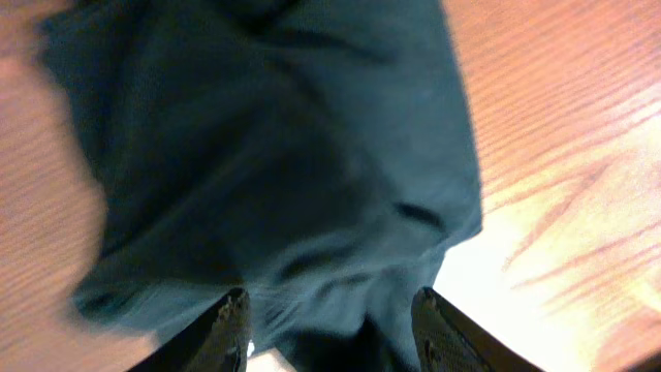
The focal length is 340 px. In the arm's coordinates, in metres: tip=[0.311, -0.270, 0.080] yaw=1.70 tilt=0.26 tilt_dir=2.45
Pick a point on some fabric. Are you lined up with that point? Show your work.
Fabric: at (270, 112)
Spot straight below the gripper: (303, 217)
Error right in the picture ~ -0.013 m
Error up in the picture ~ 0.049 m
Picture right, in the arm's axes = (cos(yaw), sin(yaw)) = (cos(1.70), sin(1.70)) = (-0.129, 0.992)
Picture up, in the arm's axes = (-sin(yaw), cos(yaw)) = (-0.992, -0.129)
Move = error right * picture right + error up * picture up = -0.013 * (-0.129, 0.992) + 0.049 * (-0.992, -0.129) = (-0.047, -0.019) m
Target = tip + move = (0.311, -0.270) + (-0.047, -0.019) = (0.264, -0.289) m
Length of the move = sqrt((-0.047)**2 + (-0.019)**2) = 0.051 m
Lined up (within 0.02 m)? 0.051 >= 0.02, so no
